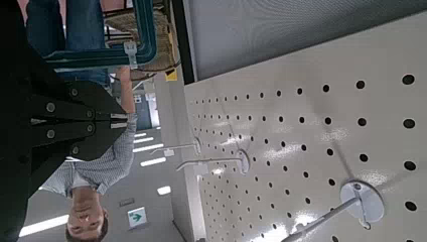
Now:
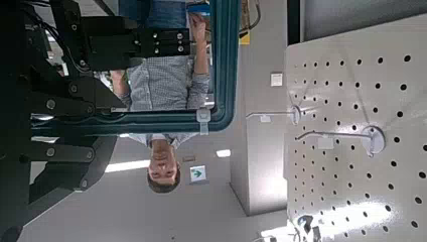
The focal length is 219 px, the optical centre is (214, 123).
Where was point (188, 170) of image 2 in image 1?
[126, 215]
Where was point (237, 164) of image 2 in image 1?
[177, 200]
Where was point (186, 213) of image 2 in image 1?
out of view
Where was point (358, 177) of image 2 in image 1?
[241, 195]
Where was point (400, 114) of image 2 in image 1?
[252, 138]
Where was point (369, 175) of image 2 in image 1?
[246, 192]
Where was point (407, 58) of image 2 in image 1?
[247, 97]
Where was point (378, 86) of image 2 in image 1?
[238, 117]
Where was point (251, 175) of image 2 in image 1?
[192, 209]
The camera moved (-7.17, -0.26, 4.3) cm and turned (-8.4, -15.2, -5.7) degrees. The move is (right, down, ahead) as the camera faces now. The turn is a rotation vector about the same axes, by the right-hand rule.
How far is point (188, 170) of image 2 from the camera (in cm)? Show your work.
In image 1: (126, 215)
Lens distortion: small
With the camera's turn undone = (126, 215) rotated by (8.4, 15.2, 5.7) degrees = (185, 169)
Parallax in x = 185 - 188 = -3 px, too small to triangulate
Depth by eye ≈ 334.3 cm
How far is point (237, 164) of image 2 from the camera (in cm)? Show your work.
In image 1: (177, 200)
Lens distortion: small
With the camera's turn undone = (177, 200) rotated by (8.4, 15.2, 5.7) degrees = (230, 164)
Parallax in x = 230 - 237 = -7 px, too small to triangulate
Depth by eye ≈ 272.5 cm
